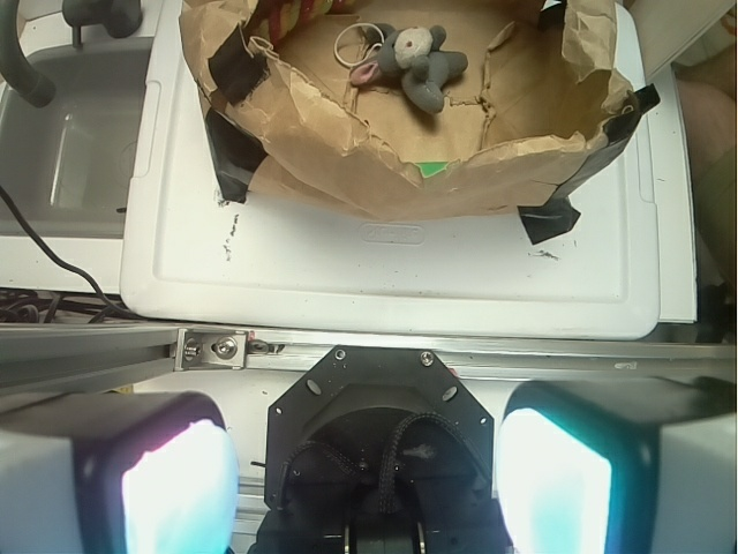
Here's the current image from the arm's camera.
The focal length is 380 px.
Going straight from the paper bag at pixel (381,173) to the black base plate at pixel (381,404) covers 11.4cm.
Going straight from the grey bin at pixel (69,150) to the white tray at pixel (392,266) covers 32.9cm.
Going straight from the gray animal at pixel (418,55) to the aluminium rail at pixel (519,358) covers 22.5cm.
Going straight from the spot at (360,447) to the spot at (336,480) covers 1.9cm.
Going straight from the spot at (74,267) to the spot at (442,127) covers 31.7cm.
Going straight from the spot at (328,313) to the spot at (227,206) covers 11.2cm.
